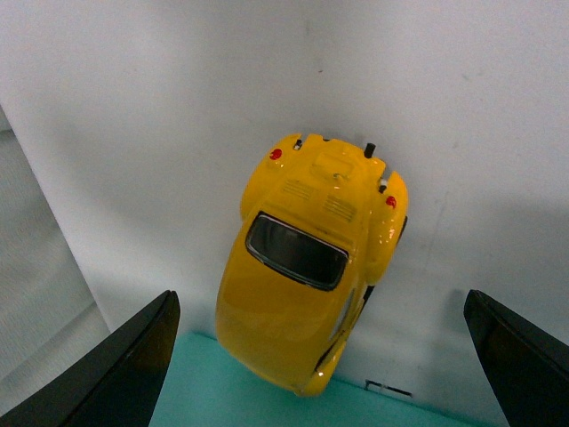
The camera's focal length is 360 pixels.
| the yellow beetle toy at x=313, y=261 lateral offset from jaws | 0.2 cm to the left. |
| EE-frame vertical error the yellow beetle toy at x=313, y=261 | 2.1 cm up. |
